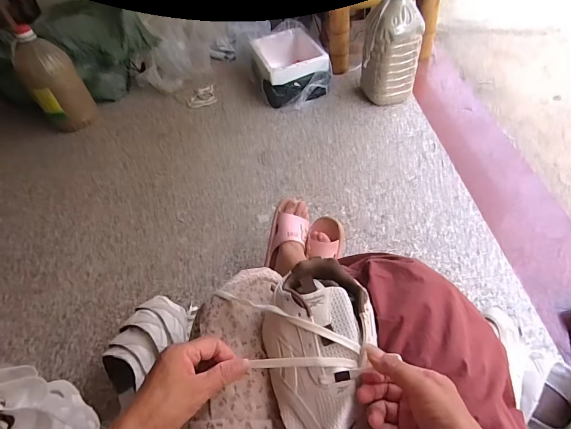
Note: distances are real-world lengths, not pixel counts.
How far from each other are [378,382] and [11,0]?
7.220 ft

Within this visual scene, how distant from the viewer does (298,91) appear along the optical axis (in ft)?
4.656

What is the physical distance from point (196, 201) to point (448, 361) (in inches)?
36.76

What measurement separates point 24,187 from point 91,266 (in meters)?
0.500

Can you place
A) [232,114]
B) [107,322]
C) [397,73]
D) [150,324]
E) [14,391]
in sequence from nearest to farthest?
[14,391] < [150,324] < [107,322] < [397,73] < [232,114]

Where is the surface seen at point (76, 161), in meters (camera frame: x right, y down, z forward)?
(-0.790, -0.200, 1.333)

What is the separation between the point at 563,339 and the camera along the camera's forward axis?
771 millimetres

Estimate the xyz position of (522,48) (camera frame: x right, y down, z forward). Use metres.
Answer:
(1.085, -0.759, 1.618)

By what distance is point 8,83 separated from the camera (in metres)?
1.490

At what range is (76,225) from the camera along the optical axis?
1.126 m

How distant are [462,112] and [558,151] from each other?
330 millimetres

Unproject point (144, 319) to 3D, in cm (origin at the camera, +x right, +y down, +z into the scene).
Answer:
(-30.7, 22.9, 77.1)

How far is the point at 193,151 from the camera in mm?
1319

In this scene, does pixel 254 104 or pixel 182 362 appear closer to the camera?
pixel 182 362

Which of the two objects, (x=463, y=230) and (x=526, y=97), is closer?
(x=463, y=230)

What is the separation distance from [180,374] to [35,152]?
1.456 m

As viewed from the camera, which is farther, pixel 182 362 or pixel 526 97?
pixel 526 97

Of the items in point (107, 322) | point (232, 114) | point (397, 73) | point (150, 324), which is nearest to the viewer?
point (150, 324)

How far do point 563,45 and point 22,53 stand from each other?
7.418 feet

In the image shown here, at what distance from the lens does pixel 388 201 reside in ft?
3.520

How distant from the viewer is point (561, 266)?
34.98 inches

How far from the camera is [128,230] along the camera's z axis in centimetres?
109.7

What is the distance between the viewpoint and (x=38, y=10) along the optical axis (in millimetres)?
1774
